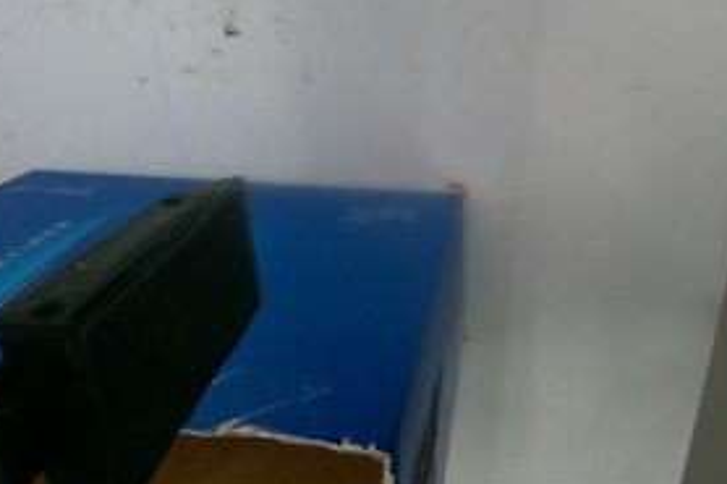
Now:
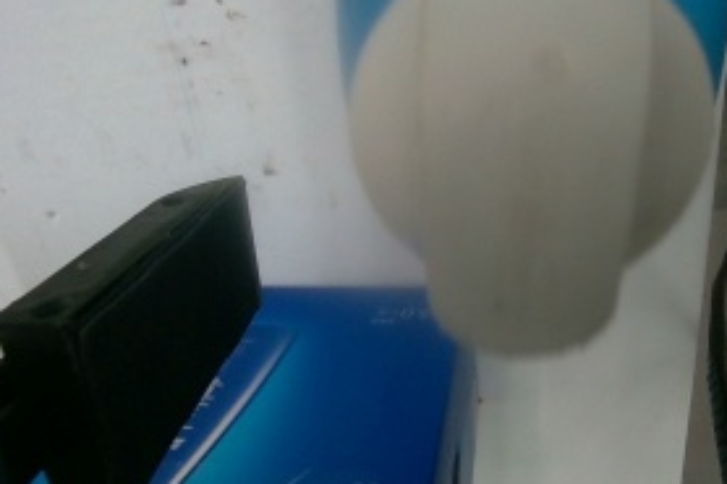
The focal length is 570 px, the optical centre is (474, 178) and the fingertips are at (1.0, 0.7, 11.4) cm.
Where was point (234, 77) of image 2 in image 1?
out of view
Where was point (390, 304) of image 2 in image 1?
[370, 203]
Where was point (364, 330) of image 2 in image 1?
[337, 233]
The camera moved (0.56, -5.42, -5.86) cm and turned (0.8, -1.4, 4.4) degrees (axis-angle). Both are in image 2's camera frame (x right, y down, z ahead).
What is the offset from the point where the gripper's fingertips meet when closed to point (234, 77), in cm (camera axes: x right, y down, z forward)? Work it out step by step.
Match in image 1: out of view, so can't triangulate
Depth by eye: about 31.7 cm
Right of the camera = (x - centre x) * depth / focal length = (234 - 474) * 31.7 / 570 = -13.3 cm
Down from the camera = (y - centre y) * depth / focal length = (77 - 178) * 31.7 / 570 = -5.6 cm
From the fingertips = (right, down, depth) - fingertips = (-13.3, -5.6, 31.7) - (1.0, 0.7, 11.4) = (-14.3, -6.3, 20.3) cm
If I closed now, would that point be between the fingertips? no
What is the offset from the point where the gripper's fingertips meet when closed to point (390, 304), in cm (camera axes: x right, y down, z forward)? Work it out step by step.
Match in image 1: (370, 203)
Lens distortion: small
With the camera's turn undone = (370, 203) rotated by (-0.8, 1.4, -4.4) degrees = (387, 218)
Disparity in y = 218 - 304 = -86 px
Pixels from centre = 218 - 178 = 40 px
Depth = (focal length * move down - pixels from centre * move ahead) / disparity = (570 * (-5.42) - 40 * (-5.86)) / (-86) = (-3089.4 - (-234.4)) / (-86) = -2855 / (-86) = 33.2 cm
Right of the camera = (x - centre x) * depth / focal length = (390 - 474) * 33.2 / 570 = -4.9 cm
Down from the camera = (y - centre y) * depth / focal length = (304 - 178) * 33.2 / 570 = 7.3 cm
From the fingertips = (right, down, depth) - fingertips = (-4.9, 7.3, 33.2) - (1.0, 0.7, 11.4) = (-5.9, 6.6, 21.8) cm
If I closed now, would that point be between the fingertips? no
